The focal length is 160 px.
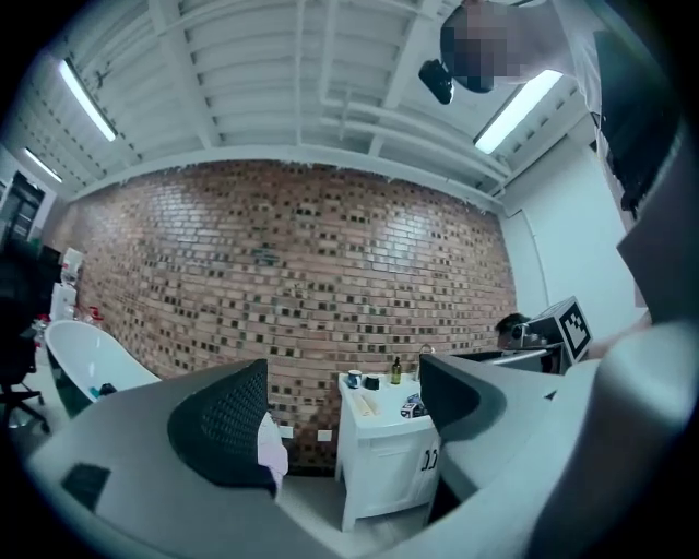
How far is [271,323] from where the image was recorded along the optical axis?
941mm

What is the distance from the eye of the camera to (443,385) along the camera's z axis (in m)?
0.085

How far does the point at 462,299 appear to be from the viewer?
3.959 feet

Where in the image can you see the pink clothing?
(273, 448)

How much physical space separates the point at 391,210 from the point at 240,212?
1208 mm

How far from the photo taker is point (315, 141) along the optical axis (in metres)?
1.455

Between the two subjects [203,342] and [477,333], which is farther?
[477,333]

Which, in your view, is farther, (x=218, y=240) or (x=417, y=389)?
(x=218, y=240)

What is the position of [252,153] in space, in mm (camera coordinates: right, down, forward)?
(-917, -1196, 1233)

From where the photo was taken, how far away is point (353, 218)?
121.5cm

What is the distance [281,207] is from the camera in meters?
1.141

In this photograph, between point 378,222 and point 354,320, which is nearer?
point 354,320

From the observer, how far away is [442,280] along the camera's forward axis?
3.997 ft

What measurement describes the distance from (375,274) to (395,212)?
59.7 cm

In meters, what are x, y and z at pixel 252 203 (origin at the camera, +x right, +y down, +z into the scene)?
(-0.739, -0.572, 1.114)

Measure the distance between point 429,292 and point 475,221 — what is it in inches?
44.45

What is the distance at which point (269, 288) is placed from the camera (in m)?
0.990

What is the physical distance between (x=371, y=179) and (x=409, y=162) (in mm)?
744
